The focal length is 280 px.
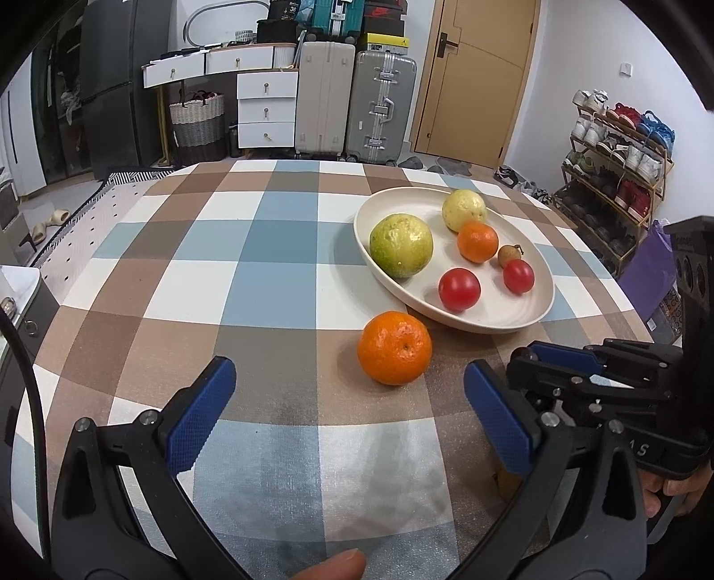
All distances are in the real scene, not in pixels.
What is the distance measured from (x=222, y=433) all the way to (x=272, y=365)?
58 mm

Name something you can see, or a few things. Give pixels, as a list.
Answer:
- cream plate (491, 319)

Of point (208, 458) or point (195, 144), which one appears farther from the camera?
point (195, 144)

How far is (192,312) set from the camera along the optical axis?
19.3cm

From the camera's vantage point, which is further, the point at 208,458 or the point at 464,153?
the point at 464,153

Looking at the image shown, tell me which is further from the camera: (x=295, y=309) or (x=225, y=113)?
(x=225, y=113)

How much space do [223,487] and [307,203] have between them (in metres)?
0.311

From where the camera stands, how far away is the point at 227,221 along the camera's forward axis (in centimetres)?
28.9

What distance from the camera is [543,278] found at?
246mm

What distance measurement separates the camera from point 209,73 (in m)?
1.303

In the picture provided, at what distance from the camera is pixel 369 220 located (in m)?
0.284

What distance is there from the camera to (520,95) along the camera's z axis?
2.229 metres

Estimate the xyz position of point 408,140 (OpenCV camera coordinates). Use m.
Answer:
(0.643, -1.524, 2.685)

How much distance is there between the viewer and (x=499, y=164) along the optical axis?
294.2cm

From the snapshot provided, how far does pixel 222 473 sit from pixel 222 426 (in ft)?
0.099

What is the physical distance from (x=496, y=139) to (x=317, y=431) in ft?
11.839

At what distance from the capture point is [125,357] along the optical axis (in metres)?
0.150

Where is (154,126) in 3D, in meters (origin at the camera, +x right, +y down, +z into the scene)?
(-1.550, -1.219, 1.514)
